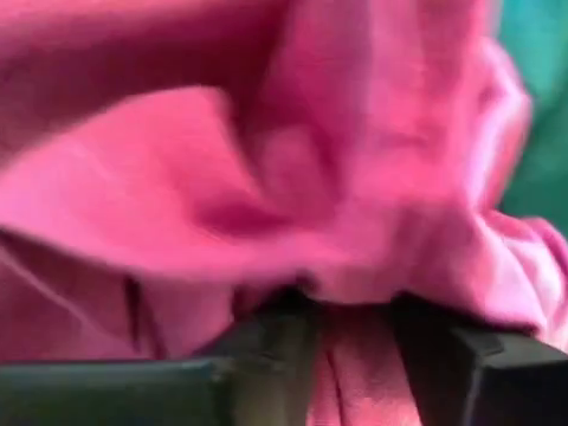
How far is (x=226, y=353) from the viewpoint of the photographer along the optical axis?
0.059 metres

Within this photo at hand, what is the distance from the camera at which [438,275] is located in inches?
2.72

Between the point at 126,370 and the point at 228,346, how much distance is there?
0.027 m

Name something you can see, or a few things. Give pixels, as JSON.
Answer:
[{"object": "magenta towel", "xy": [290, 154]}]

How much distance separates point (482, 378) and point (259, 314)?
40 mm

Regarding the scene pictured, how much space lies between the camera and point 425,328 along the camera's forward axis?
0.076 meters

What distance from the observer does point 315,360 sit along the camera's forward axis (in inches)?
3.47

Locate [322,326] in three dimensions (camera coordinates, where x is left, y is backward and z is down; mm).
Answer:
(-9, -90, 27)

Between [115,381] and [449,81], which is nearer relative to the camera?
[115,381]

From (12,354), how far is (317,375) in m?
0.075

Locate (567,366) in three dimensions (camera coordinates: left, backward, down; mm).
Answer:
(-30, -38, 16)

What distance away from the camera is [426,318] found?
0.248ft

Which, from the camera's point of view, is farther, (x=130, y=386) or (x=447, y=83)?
(x=447, y=83)

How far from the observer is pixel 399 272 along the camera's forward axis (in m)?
0.074

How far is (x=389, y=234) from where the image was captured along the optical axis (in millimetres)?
73

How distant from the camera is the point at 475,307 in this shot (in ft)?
0.211
